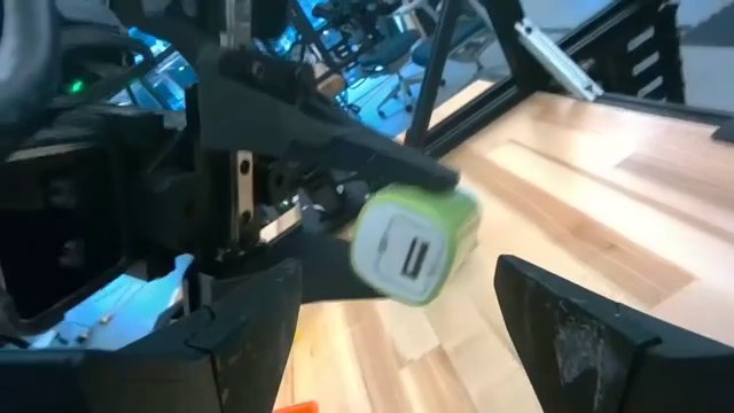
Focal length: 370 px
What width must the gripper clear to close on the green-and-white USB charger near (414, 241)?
2.9 cm.
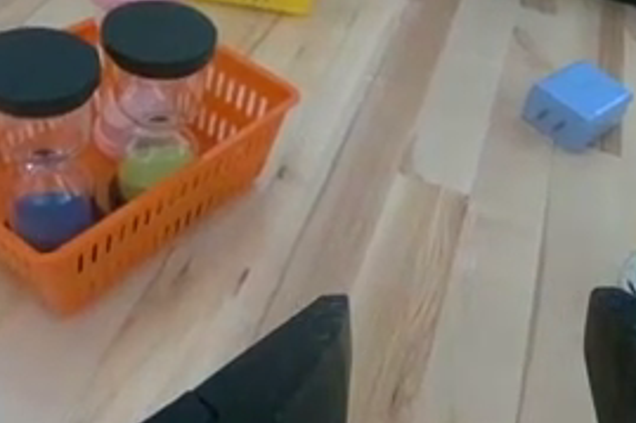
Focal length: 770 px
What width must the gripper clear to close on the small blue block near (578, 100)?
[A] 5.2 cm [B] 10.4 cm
A
